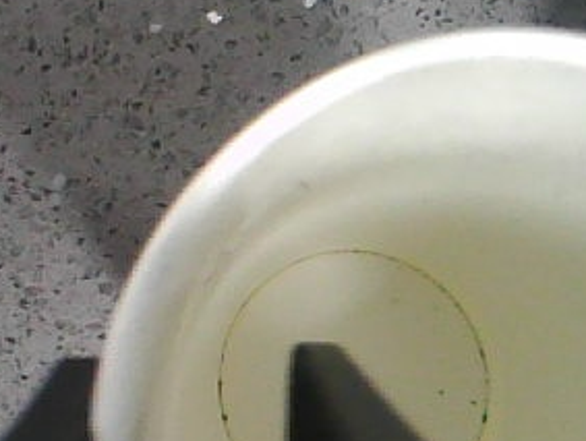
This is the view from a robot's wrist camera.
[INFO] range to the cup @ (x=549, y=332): 6.7 inches
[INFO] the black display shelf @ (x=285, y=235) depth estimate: Not visible
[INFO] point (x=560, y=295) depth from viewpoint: 6.3 inches
